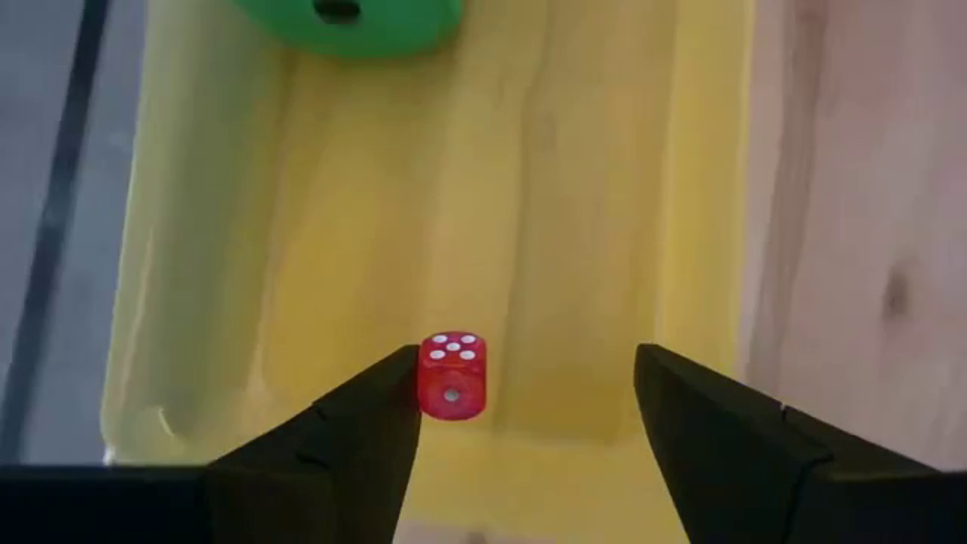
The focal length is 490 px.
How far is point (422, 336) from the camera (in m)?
0.207
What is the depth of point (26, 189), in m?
0.243
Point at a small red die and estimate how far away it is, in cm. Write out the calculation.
Pixel: (451, 375)
Edge pixels: (451, 333), (451, 420)
Size in the image = 420 - 333 = 87 px
Actual size: about 1.8 cm
Distance = focal length * actual size / size in the image = 490 * 1.8 / 87 = 10.1 cm
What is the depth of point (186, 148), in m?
0.194
